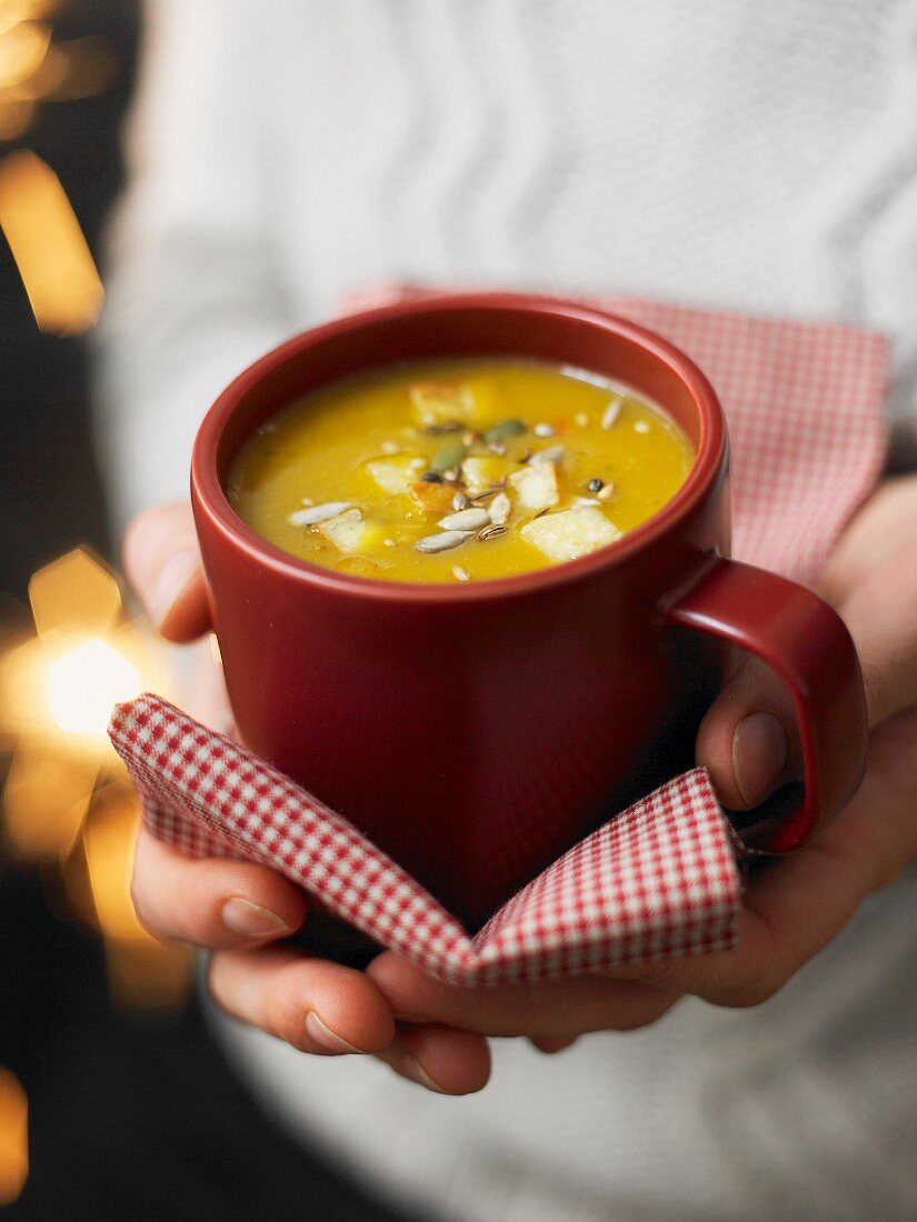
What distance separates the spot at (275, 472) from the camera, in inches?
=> 15
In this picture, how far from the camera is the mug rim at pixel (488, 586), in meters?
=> 0.31
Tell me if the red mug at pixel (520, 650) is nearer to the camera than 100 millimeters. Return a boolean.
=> False
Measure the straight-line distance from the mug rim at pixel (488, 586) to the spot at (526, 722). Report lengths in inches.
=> 1
